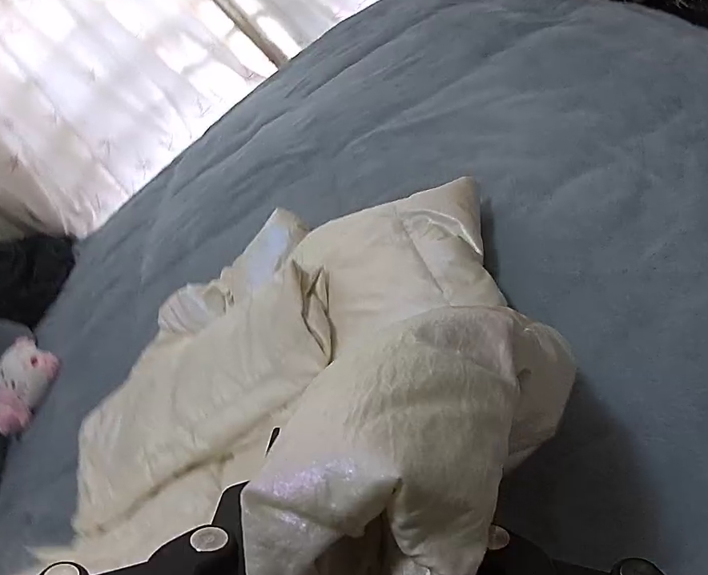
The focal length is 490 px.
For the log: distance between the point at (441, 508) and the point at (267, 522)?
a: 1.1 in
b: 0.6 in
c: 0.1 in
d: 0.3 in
a
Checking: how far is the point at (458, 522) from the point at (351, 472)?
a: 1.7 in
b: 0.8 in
b
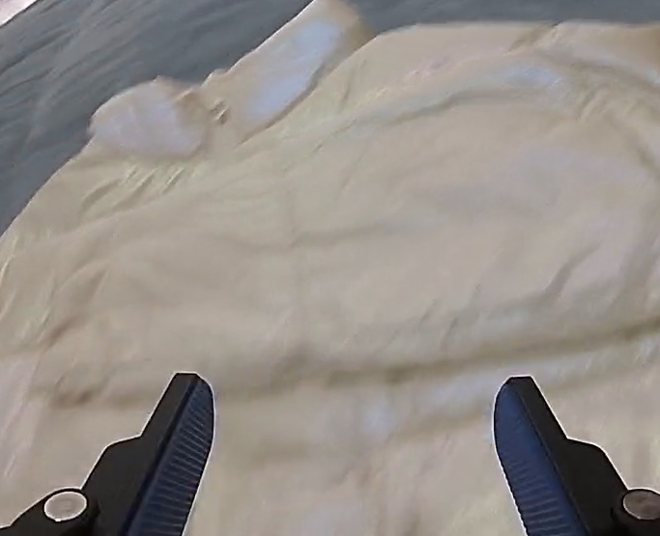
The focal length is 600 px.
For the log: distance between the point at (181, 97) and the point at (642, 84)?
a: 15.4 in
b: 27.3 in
a
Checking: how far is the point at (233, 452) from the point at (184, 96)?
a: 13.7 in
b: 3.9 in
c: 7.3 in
a
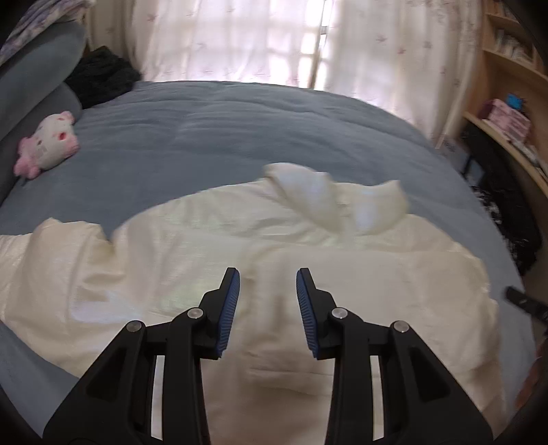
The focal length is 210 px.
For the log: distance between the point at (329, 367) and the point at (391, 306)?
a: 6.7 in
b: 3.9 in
b
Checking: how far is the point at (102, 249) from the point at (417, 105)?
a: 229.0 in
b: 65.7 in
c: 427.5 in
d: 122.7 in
b
